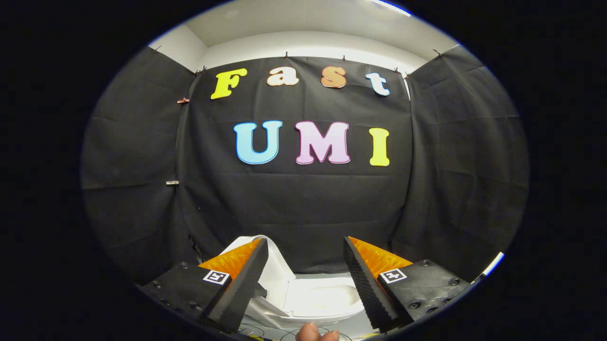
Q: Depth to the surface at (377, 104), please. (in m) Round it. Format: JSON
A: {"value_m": 0.99}
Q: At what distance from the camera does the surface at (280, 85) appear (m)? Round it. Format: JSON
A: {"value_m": 0.95}
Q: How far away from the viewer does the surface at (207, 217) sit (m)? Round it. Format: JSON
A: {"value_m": 0.97}
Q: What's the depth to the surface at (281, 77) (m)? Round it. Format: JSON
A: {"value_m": 0.95}
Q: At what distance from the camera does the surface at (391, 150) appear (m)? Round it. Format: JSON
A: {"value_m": 1.01}
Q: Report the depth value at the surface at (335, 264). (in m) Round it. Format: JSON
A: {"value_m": 1.06}
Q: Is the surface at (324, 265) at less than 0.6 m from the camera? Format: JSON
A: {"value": false}
